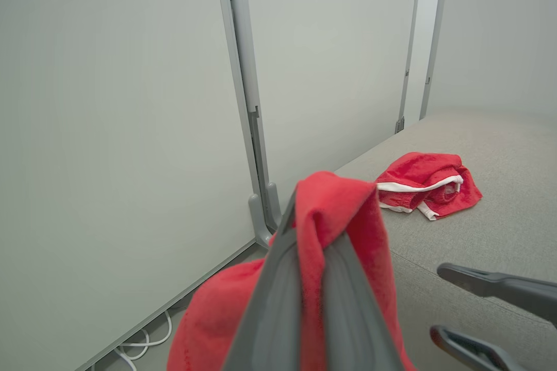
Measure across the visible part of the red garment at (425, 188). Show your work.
Real size ≈ 13.8 cm
Opposite edges: (412, 152), (437, 218)
Apparent size = √((437 − 412)² + (218 − 152)²) = 71 px
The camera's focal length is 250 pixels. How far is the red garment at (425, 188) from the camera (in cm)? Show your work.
Distance from the camera = focal length × real size / apparent size = 250 × 13.8 / 71 = 48.6 cm
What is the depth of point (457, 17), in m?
1.15
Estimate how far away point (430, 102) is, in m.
1.43
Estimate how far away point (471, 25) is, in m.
1.12
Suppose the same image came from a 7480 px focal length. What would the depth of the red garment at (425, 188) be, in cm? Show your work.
Distance from the camera = focal length × real size / apparent size = 7480 × 13.8 / 71 = 1453.9 cm
